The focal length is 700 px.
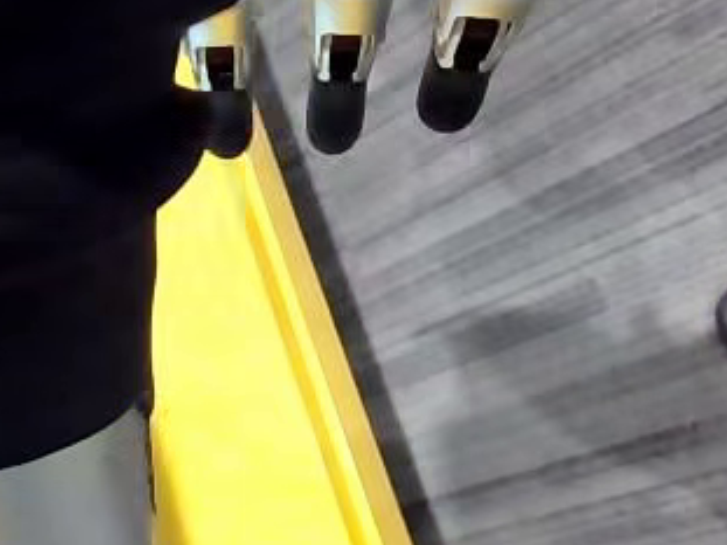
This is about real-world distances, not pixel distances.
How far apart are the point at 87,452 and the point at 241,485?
420 mm

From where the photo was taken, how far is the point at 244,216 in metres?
0.490

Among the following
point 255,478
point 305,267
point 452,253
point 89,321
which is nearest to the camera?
point 89,321

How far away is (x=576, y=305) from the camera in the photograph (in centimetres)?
60.5

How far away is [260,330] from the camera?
47.2 cm

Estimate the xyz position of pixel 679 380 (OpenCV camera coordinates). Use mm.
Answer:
(227, 80, 573)

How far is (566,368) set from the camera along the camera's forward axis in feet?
1.973

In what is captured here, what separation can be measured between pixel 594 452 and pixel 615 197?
19.9cm

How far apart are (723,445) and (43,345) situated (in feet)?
1.924

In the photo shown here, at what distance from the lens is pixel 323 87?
18.2 cm

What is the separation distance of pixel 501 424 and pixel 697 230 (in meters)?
0.205

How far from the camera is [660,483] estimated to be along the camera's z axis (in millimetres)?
570

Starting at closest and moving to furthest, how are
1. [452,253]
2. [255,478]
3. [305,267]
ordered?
[255,478] → [305,267] → [452,253]

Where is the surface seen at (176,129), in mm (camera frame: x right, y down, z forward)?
(-16, -13, 60)

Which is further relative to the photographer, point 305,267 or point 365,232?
point 365,232

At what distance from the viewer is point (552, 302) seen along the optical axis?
0.611 m

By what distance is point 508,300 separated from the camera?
0.624 m

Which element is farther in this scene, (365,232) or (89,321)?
(365,232)

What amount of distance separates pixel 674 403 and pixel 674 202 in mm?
150

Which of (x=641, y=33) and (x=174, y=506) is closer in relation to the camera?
(x=174, y=506)

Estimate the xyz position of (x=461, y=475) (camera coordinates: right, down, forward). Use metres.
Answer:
(0.081, 0.172, 0.620)

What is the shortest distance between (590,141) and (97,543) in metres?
0.598

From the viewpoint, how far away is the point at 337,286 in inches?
26.78
